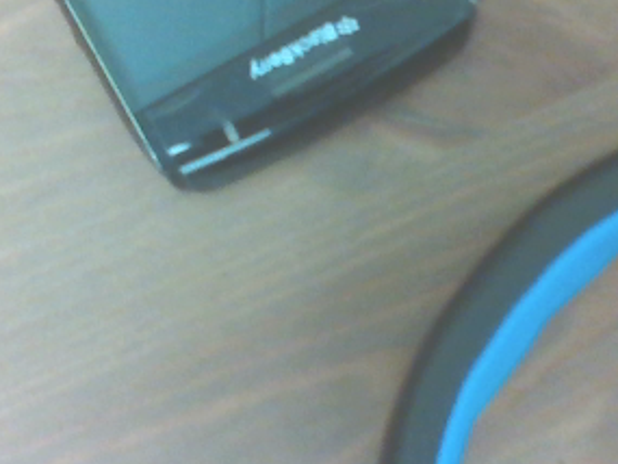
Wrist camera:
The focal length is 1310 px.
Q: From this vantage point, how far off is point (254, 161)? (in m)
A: 0.207 metres.
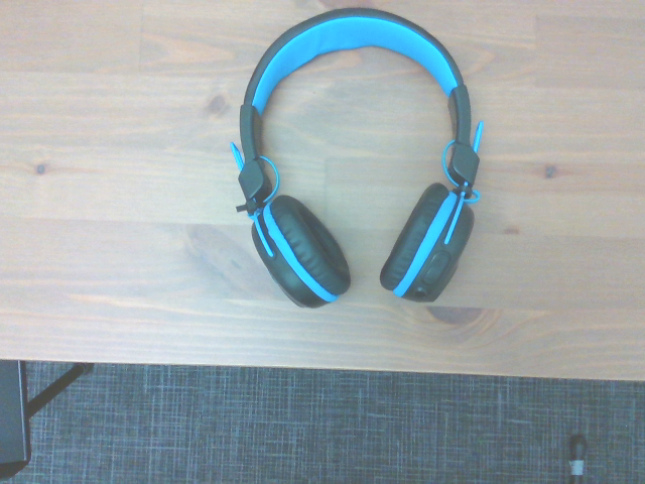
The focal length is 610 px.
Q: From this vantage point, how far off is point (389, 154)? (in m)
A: 0.380 metres.
